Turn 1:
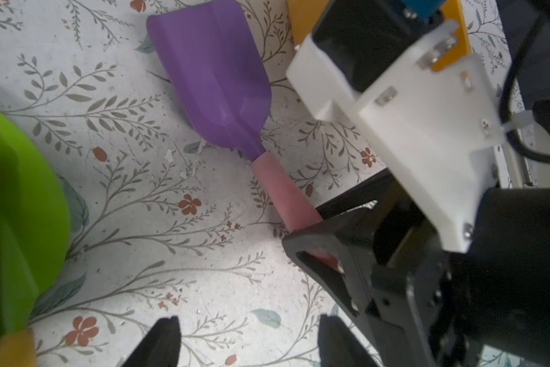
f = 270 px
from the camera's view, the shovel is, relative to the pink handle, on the left.
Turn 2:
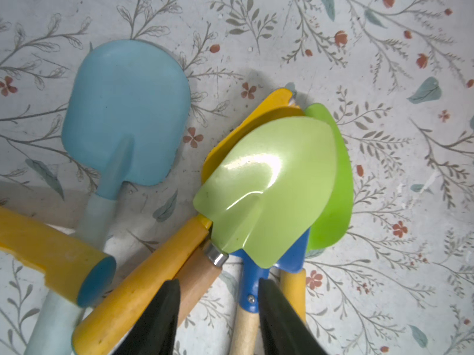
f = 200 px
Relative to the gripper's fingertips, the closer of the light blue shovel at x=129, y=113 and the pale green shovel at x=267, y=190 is the pale green shovel.
